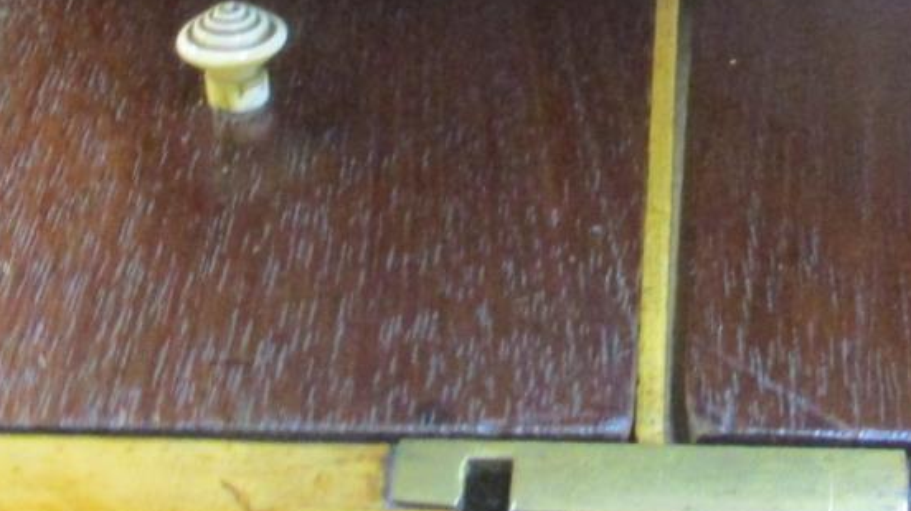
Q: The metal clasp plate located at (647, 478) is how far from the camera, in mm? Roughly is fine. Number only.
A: 202
